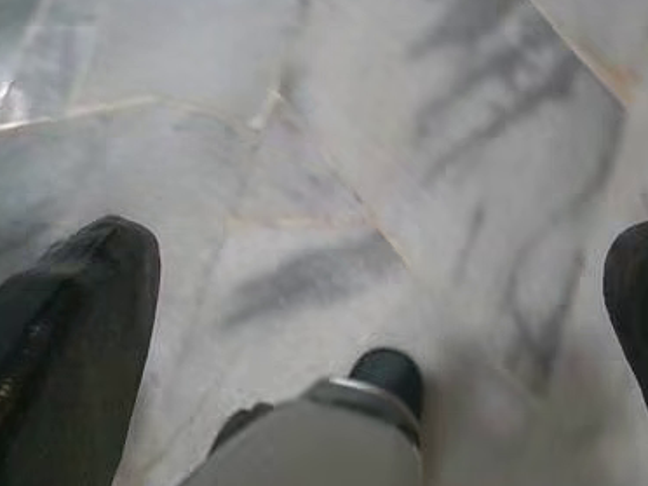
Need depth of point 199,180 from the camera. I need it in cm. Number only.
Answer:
66.1
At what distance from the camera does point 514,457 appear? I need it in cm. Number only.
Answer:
59.8
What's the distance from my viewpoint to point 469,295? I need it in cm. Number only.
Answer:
61.7
